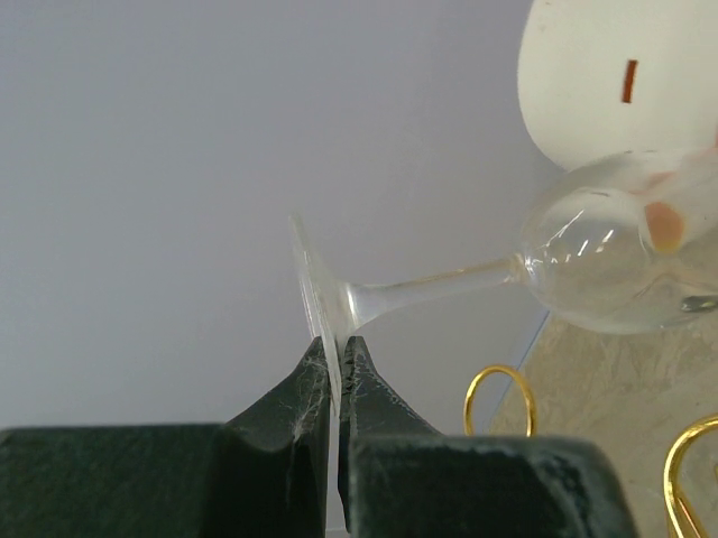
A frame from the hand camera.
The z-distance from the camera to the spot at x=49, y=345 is 42 centimeters.
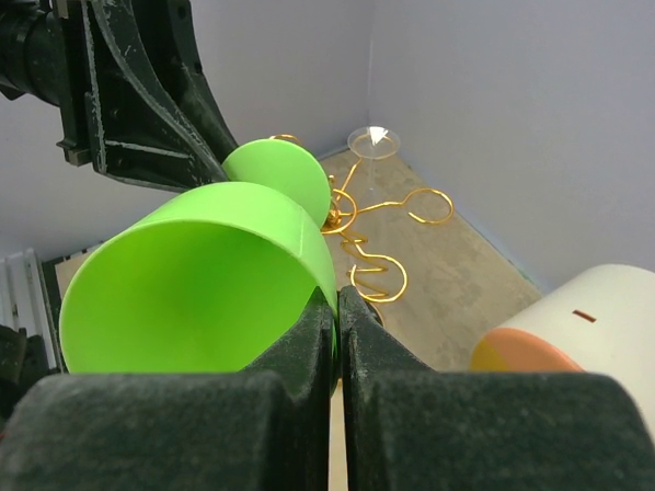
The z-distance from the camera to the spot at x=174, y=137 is 24 centimeters.
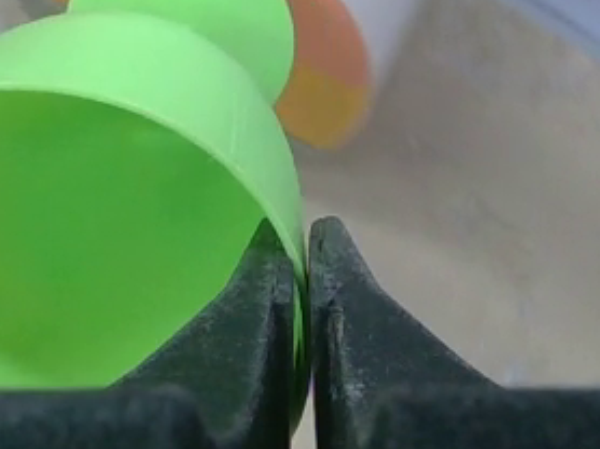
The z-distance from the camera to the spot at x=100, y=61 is 13 centimeters.
